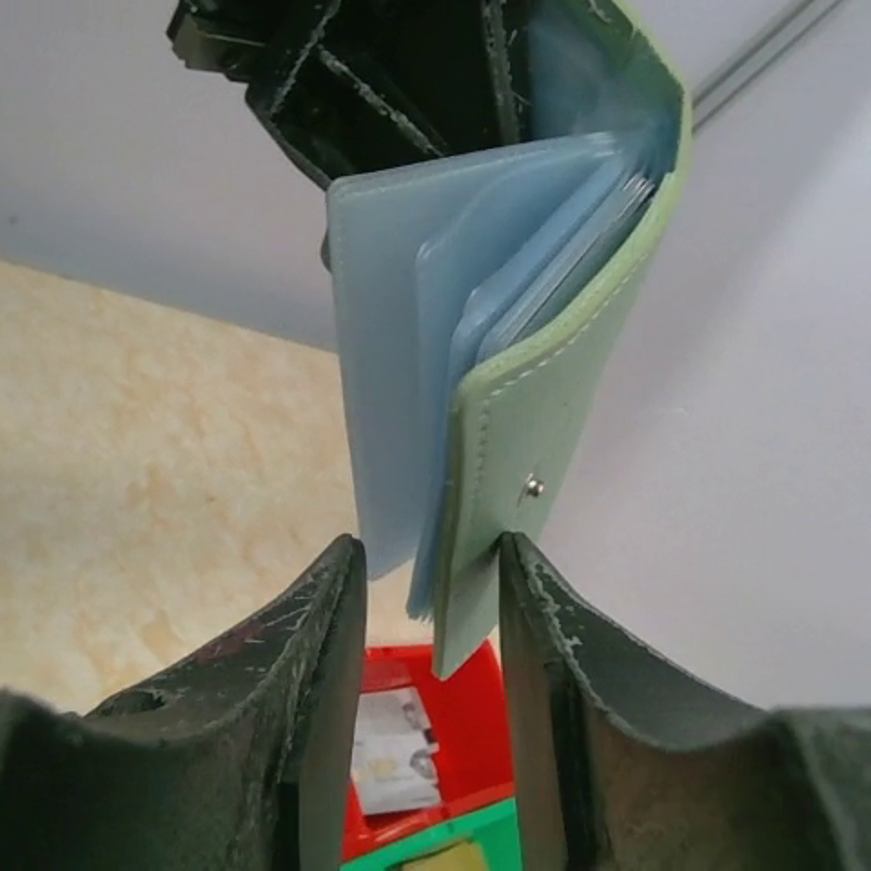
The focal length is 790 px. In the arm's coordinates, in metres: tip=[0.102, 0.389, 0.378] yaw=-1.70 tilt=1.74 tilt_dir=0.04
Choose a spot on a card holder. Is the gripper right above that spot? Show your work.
Card holder: pixel (552, 409)
Going straight down, the gripper lands at: (433, 549)
Error right in the image ≈ -0.005 m (as if seen from straight overhead; perspective puts the point's pixel right of the landing spot)
Error up in the image ≈ 0.005 m
Image right, in the arm's axes = (cos(yaw), sin(yaw)) = (cos(-1.70), sin(-1.70)) = (-0.129, -0.992)
Image up, in the arm's axes = (-sin(yaw), cos(yaw)) = (0.992, -0.129)
Move = error right × image right + error up × image up = -0.005 × (-0.129, -0.992) + 0.005 × (0.992, -0.129) = (0.006, 0.004) m
Goal = tip + move = (0.102, 0.389) + (0.006, 0.004) = (0.108, 0.393) m
Length of the move = √(0.006² + 0.004²) = 0.007 m
Lined up (within 0.02 m)? 0.007 < 0.02, so yes
